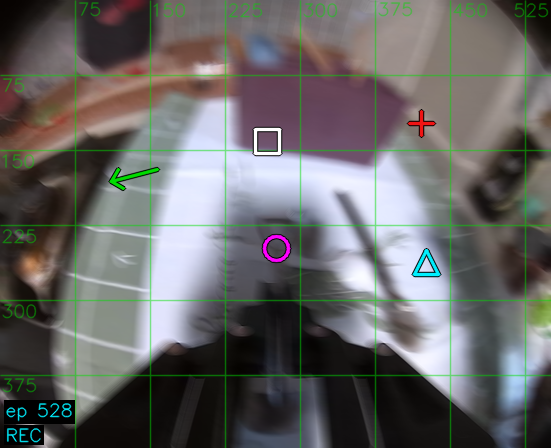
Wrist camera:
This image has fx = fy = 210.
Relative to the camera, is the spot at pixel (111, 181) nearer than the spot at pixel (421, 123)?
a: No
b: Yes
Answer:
b
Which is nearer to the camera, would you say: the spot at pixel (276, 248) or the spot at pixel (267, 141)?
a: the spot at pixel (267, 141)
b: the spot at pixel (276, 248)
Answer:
b
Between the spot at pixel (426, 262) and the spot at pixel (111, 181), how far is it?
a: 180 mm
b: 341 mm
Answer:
b
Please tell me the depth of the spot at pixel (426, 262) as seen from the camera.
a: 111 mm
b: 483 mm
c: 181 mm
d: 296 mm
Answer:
c
